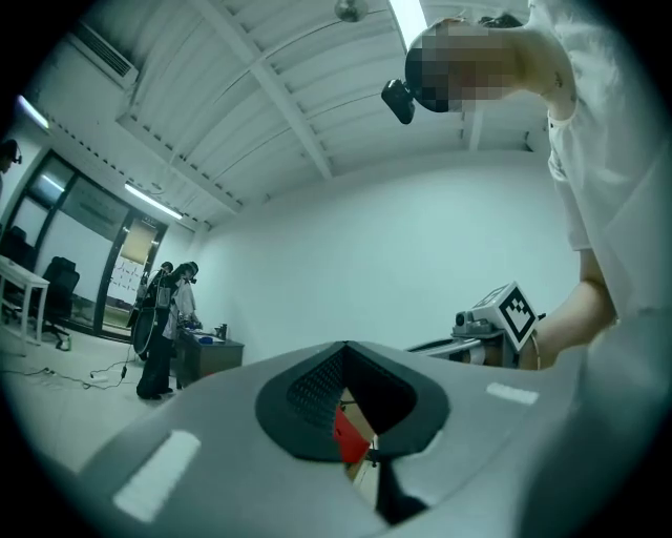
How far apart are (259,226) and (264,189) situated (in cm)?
67.2

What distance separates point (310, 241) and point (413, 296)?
108.1 cm

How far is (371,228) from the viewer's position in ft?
4.487

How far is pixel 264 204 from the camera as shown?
221.6 cm

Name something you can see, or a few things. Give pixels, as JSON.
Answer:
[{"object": "red backpack", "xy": [349, 433]}]

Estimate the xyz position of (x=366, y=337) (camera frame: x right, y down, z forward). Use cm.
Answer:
(20.5, 50.4, 107.4)

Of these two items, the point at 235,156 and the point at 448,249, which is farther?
the point at 235,156

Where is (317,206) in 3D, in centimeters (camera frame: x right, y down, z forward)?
(-23.6, -70.0, 172.7)

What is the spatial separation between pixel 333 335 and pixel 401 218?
113.2 cm

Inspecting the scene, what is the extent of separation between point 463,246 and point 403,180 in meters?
0.879

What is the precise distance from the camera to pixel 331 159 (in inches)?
68.71

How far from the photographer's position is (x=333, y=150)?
5.362ft

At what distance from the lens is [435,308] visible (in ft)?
3.179

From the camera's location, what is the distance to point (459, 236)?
1.050 meters

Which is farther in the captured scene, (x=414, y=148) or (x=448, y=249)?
(x=414, y=148)

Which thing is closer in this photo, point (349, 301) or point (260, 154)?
point (349, 301)

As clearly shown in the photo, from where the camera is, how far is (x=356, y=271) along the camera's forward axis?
50.33 inches

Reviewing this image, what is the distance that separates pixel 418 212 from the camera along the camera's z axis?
4.086 ft
